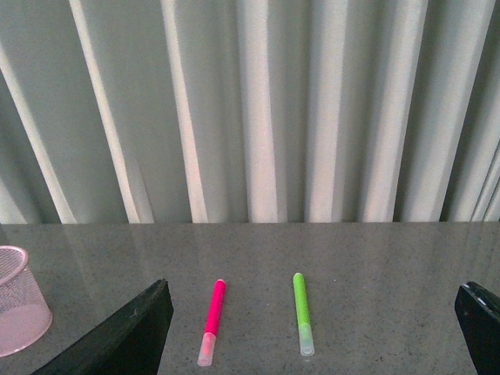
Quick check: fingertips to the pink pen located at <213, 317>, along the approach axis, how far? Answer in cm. Along where the gripper points, the separation between its tips and the pink pen located at <213, 317> is 23.9 centimeters.
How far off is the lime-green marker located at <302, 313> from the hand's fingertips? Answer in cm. Straight-line range from the fingertips to the lime-green marker located at <302, 313>: 36.1 centimeters.
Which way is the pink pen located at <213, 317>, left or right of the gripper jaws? To grasp the pink pen located at <213, 317>, the jaws have to slide left.
